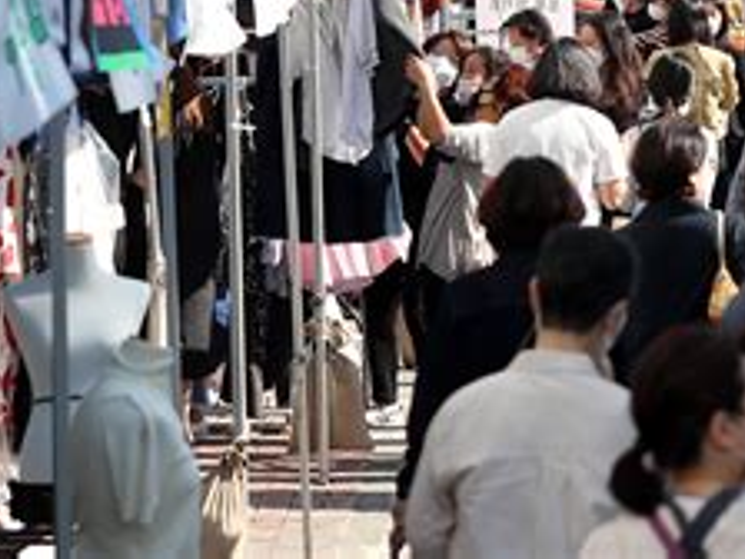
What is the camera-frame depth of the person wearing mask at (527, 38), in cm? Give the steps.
Edges: (541, 11), (509, 57)
True size across the view ≈ 24.8 cm
Size in the image = √((541 - 509)² + (57 - 11)²) = 56 px
Focal length ≈ 3250 px
Depth = focal length × true size / size in the image = 3250 × 24.8 / 56 = 1439.3 cm
